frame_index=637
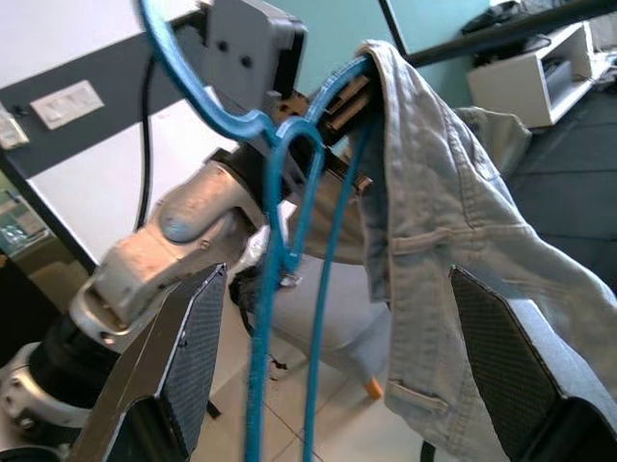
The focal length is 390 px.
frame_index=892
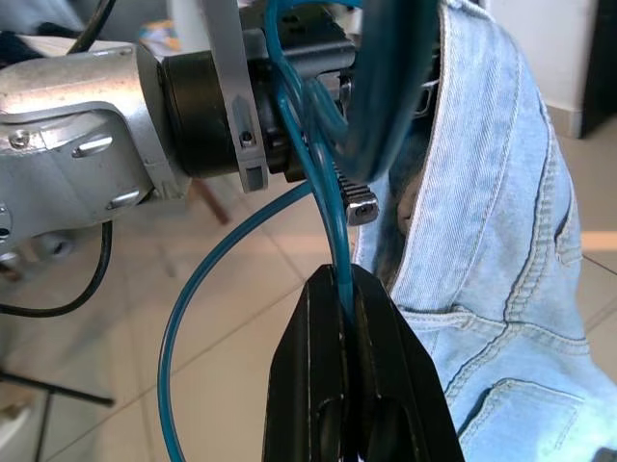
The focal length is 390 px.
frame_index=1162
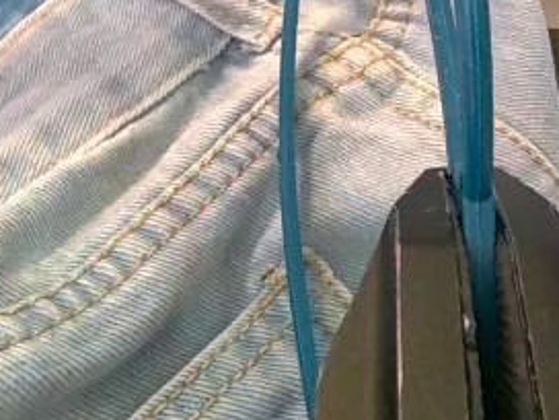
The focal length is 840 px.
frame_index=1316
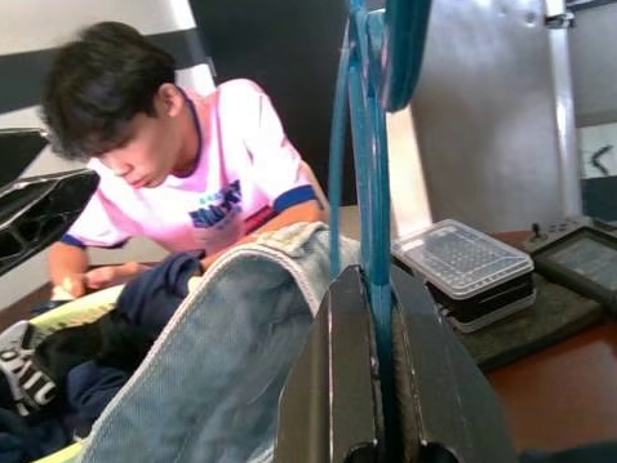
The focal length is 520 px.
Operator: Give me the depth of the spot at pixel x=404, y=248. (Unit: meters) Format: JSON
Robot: {"estimate_m": 0.559}
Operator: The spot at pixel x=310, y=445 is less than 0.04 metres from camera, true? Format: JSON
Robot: {"estimate": false}
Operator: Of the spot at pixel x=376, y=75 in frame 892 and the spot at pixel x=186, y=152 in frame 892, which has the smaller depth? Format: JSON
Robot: {"estimate": "spot at pixel x=376, y=75 in frame 892"}
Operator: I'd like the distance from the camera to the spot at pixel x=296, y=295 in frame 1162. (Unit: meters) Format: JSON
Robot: {"estimate_m": 0.128}
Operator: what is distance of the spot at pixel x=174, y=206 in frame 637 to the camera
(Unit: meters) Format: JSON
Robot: {"estimate_m": 0.223}
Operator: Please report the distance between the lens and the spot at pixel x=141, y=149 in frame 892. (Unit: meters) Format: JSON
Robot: {"estimate_m": 0.146}
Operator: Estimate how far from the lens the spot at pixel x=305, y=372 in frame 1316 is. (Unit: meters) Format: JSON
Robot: {"estimate_m": 0.076}
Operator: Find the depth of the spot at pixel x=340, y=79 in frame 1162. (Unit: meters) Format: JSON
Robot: {"estimate_m": 0.141}
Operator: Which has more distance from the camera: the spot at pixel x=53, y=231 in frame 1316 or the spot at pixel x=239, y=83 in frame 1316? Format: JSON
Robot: {"estimate": "spot at pixel x=239, y=83 in frame 1316"}
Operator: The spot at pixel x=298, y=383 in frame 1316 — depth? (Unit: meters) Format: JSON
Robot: {"estimate_m": 0.075}
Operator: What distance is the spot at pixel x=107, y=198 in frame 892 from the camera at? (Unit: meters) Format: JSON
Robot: {"estimate_m": 0.155}
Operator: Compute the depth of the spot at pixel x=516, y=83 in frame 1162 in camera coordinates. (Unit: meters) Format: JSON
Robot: {"estimate_m": 0.139}
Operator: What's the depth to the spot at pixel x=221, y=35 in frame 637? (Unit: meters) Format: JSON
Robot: {"estimate_m": 0.198}
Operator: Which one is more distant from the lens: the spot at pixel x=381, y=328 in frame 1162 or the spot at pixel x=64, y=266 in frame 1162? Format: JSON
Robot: {"estimate": "spot at pixel x=64, y=266 in frame 1162"}
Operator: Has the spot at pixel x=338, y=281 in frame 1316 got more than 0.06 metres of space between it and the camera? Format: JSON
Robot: {"estimate": true}
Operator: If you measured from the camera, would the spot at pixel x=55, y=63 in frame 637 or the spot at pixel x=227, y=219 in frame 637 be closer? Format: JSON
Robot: {"estimate": "spot at pixel x=227, y=219 in frame 637"}
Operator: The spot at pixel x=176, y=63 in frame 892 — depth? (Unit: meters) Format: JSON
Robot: {"estimate_m": 0.155}
